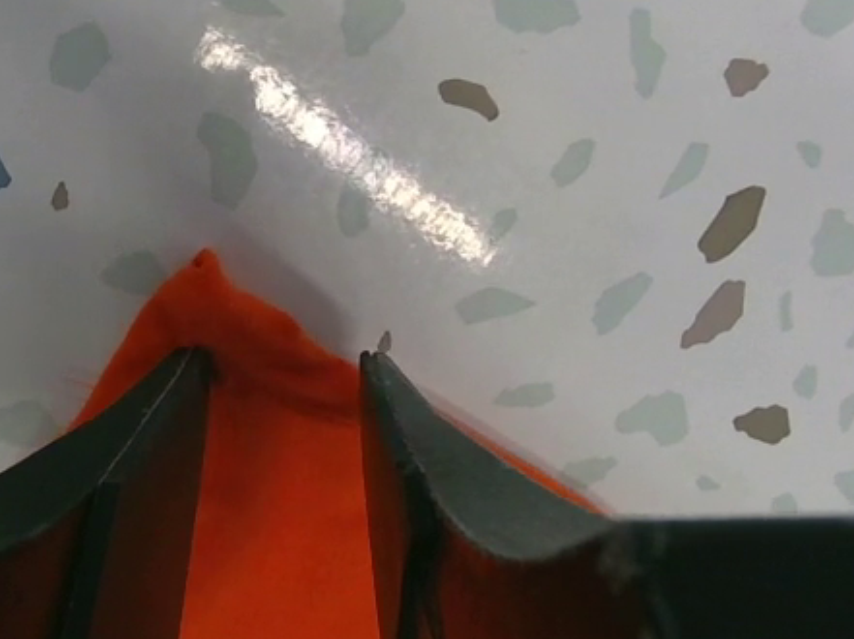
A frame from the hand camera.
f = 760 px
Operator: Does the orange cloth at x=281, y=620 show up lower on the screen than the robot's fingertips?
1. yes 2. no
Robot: 1
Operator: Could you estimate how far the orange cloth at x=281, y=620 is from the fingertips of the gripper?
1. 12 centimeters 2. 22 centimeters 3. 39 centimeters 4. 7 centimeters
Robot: 4
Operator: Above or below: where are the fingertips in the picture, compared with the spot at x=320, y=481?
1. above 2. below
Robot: 1
